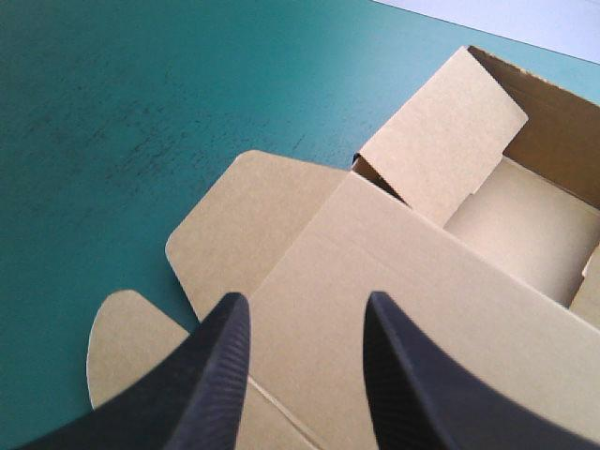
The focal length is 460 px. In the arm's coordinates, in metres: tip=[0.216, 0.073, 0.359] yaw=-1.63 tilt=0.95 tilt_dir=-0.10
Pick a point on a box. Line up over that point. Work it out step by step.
Box: pixel (463, 215)
Where the gripper would land: (276, 449)
Offset right in the image ≈ 0.184 m
Offset up in the image ≈ 0.217 m
Image right, in the arm's axes = (cos(yaw), sin(yaw)) = (cos(-1.63), sin(-1.63)) = (-0.059, -0.998)
Image up, in the arm's axes = (-sin(yaw), cos(yaw)) = (0.998, -0.059)
Move = offset right * image right + offset up * image up = 0.184 * (-0.059, -0.998) + 0.217 * (0.998, -0.059) = (0.206, -0.196) m
New position = tip + move = (0.216, 0.073) + (0.206, -0.196) = (0.422, -0.123) m
Length of the move = sqrt(0.206^2 + (-0.196)^2) = 0.284 m
Lined up to begin with (within 0.02 m)? 0.284 >= 0.02, so no
